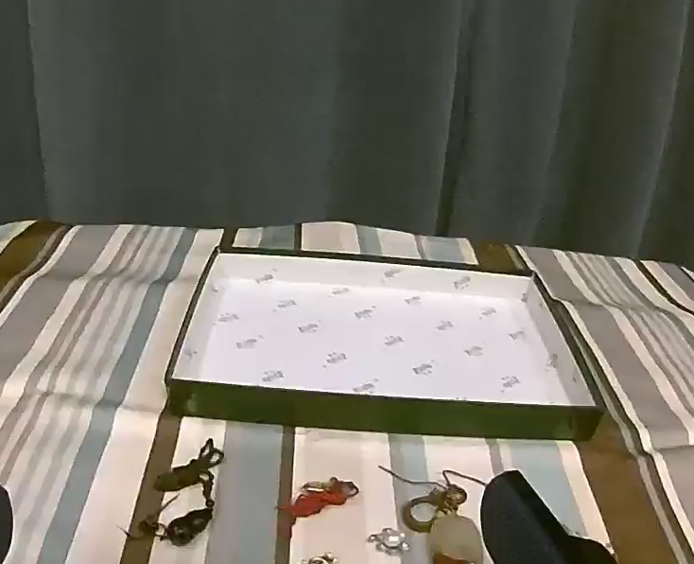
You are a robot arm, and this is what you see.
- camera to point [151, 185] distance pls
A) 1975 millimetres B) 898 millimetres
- B
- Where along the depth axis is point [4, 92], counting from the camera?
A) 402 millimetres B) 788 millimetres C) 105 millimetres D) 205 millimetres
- B
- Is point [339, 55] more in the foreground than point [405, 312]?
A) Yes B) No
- B
